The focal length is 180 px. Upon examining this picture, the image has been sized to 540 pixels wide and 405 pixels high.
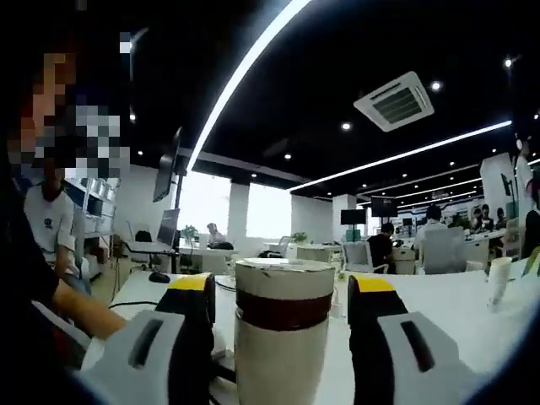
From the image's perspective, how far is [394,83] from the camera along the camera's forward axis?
146.3 centimetres

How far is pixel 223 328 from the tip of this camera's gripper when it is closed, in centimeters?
36.3

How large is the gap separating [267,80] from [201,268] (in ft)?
9.924

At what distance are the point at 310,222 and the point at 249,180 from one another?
92.99 inches

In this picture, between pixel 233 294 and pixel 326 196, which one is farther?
pixel 326 196

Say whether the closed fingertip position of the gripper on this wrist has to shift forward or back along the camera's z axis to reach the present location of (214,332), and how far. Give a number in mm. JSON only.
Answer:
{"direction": "forward", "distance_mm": 178}

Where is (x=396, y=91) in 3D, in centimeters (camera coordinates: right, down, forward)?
(145.5, -130.3, 154.6)

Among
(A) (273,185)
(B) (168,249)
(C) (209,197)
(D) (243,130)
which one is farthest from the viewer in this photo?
(A) (273,185)

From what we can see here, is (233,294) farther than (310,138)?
No

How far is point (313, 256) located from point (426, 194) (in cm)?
486.9

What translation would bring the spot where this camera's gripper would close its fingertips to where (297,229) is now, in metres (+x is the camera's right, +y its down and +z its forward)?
(0.562, 0.942, 5.345)

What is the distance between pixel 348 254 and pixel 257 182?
372.0cm

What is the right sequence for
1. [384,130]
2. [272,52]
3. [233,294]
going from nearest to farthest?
[233,294]
[272,52]
[384,130]

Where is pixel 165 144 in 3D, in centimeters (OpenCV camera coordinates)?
(-259.3, -119.9, 335.3)

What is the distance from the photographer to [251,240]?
15.671 ft

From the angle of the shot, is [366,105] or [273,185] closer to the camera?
[366,105]

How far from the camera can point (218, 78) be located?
1.965m

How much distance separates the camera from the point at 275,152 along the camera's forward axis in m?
3.967

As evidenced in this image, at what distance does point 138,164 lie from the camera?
3880 mm

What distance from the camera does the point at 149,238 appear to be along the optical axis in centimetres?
246.3

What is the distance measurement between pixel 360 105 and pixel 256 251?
167.90 inches

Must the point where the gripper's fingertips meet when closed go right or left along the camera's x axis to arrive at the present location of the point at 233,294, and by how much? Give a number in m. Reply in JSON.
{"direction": "left", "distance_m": 0.188}

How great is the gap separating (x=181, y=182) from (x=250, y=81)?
187.0cm

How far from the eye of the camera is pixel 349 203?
5343mm

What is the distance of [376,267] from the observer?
1.834m

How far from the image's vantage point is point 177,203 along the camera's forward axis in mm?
969

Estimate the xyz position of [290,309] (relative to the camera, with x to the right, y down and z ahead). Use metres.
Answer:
(0.006, 0.059, 0.080)
